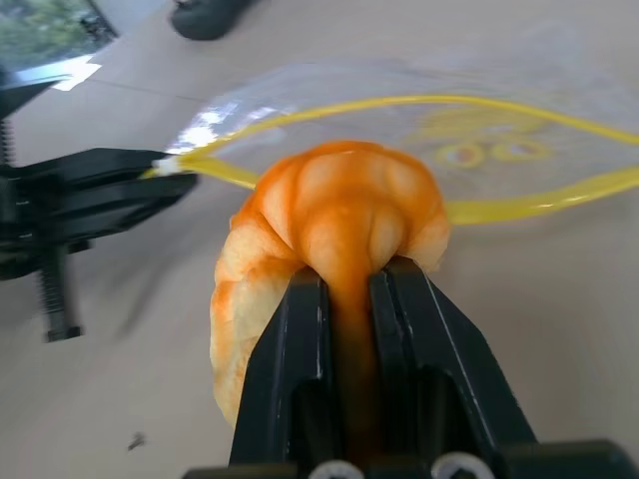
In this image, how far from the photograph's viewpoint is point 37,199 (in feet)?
0.530

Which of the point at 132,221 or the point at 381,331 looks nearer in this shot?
the point at 381,331

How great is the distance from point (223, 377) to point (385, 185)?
0.196 feet

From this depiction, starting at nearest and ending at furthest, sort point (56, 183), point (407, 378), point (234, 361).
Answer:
1. point (407, 378)
2. point (234, 361)
3. point (56, 183)

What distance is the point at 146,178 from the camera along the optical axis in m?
0.168

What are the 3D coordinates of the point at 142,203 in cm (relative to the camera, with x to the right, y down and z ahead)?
(-7.5, -1.5, 17.1)

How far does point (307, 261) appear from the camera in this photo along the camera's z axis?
8.5 cm

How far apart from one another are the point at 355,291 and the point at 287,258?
0.021m

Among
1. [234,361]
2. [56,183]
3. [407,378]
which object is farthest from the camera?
[56,183]

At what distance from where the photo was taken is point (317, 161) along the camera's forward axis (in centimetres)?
9.7

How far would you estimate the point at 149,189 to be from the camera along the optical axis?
0.554ft

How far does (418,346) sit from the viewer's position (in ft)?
0.204

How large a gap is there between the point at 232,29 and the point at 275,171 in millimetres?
345

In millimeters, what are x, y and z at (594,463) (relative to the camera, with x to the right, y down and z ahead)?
(34, 28, 48)

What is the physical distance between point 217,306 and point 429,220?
0.190 ft

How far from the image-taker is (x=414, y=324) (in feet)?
0.215

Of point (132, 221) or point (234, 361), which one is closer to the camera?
point (234, 361)

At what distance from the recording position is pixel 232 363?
0.092 m

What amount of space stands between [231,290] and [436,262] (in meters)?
0.053

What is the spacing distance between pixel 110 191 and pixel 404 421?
15.4 cm

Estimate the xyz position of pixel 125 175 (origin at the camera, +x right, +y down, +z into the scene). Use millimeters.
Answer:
(-80, -27, 166)

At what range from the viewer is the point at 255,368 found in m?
0.062
